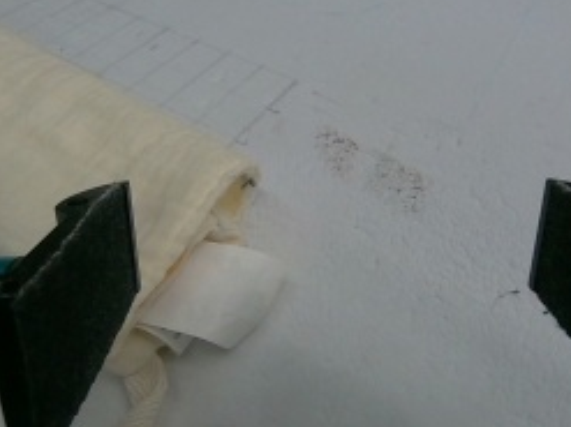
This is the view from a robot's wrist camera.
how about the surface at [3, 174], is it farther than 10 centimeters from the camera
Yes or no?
yes
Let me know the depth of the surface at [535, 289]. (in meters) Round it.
0.10 meters
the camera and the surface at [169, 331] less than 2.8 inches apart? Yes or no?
no
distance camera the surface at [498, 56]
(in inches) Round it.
10 inches
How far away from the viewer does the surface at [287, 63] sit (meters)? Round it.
0.24 meters
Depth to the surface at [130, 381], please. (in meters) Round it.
0.14 meters
